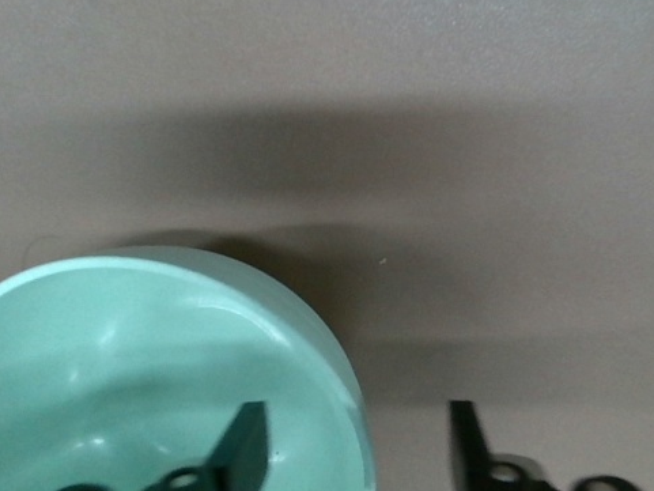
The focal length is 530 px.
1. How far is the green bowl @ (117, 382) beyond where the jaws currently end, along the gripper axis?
~3.6cm
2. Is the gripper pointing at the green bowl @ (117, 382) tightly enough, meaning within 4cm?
no
